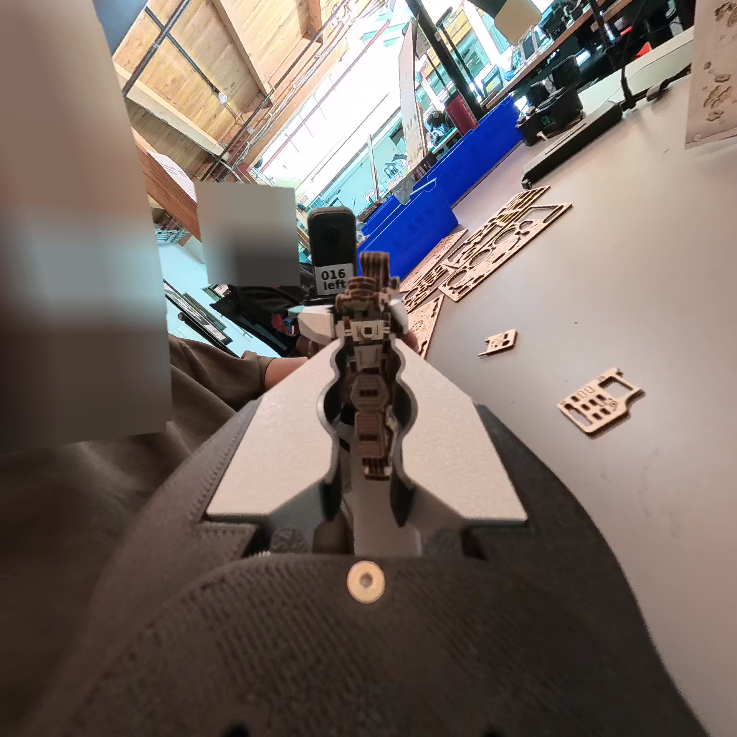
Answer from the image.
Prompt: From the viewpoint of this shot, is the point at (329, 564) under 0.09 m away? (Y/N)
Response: Y

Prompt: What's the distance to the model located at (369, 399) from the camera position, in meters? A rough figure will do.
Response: 0.15 m

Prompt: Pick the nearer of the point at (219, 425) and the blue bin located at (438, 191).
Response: The point at (219, 425)

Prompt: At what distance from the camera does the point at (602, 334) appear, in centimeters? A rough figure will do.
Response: 20 cm

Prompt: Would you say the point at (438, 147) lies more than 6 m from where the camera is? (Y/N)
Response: N

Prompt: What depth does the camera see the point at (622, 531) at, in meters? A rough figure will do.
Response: 0.13 m

